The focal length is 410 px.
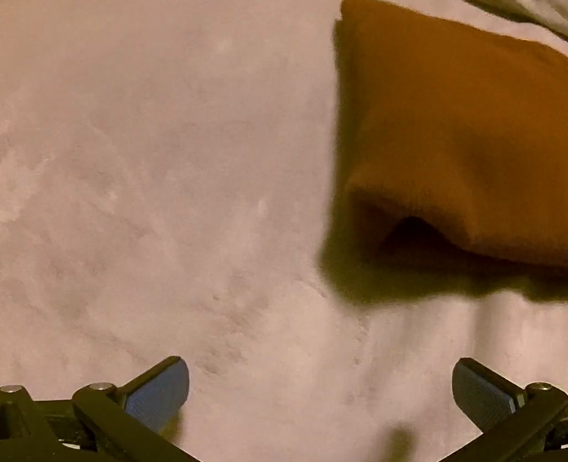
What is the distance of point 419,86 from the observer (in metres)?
0.194

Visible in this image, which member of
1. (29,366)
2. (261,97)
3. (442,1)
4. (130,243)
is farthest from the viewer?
(442,1)

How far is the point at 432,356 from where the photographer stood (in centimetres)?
17.4

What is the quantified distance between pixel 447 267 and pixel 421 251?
0.067ft

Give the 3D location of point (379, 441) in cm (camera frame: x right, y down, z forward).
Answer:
(3.9, 8.9, 15.4)

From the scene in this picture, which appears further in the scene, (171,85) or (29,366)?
(171,85)

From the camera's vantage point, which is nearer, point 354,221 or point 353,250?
point 354,221

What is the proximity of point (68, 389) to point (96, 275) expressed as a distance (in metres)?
0.059

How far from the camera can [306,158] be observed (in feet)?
0.787

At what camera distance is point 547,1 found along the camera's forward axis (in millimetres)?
361

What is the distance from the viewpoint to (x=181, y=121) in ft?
0.851

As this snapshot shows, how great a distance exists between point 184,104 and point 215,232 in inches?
4.41

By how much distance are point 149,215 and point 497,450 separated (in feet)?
0.642

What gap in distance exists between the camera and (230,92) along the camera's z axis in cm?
27.8

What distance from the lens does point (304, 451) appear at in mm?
152

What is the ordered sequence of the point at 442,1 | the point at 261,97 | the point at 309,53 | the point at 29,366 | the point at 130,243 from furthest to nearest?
the point at 442,1, the point at 309,53, the point at 261,97, the point at 130,243, the point at 29,366

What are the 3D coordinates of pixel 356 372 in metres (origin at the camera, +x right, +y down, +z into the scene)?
(0.031, 0.062, 0.171)

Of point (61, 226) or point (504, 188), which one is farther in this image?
point (61, 226)

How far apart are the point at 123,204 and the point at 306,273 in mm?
109

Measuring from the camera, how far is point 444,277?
19.6 centimetres

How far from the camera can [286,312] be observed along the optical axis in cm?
18.6

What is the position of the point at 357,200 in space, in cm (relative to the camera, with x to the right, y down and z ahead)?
(3.1, -1.3, 17.1)

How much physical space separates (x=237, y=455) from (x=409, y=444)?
0.241 ft
